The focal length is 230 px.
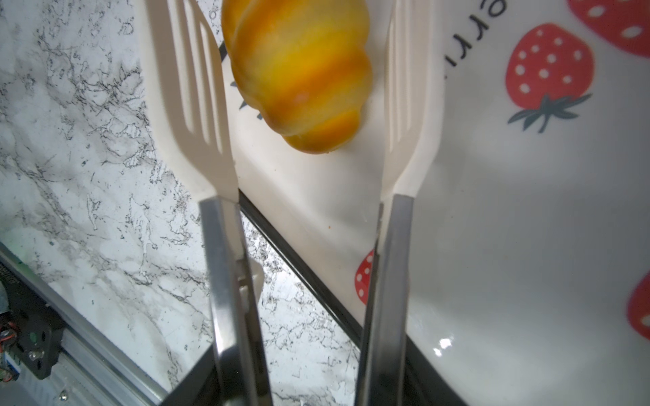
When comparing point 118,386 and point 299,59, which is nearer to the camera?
point 299,59

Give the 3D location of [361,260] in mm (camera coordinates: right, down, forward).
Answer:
(27, 36, 133)

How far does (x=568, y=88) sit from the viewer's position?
0.101 m

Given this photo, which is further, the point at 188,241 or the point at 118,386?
the point at 118,386

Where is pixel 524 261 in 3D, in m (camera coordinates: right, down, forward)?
(0.102, 0.030, 0.111)

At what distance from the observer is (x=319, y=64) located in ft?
0.279

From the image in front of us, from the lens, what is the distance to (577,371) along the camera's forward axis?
107 millimetres

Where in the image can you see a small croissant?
[299,70]

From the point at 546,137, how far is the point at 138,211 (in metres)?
0.272

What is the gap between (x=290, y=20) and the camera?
81mm

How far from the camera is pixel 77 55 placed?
20.1cm

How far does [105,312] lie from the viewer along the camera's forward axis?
0.703ft

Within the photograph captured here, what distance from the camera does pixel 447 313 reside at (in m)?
0.122

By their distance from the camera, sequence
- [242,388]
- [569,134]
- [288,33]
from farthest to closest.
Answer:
1. [569,134]
2. [288,33]
3. [242,388]

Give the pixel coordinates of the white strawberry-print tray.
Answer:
(493, 210)

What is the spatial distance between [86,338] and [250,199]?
240mm

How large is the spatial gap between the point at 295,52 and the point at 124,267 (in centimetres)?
22.9

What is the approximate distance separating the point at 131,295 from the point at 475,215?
0.270m

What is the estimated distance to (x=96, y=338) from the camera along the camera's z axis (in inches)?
8.72
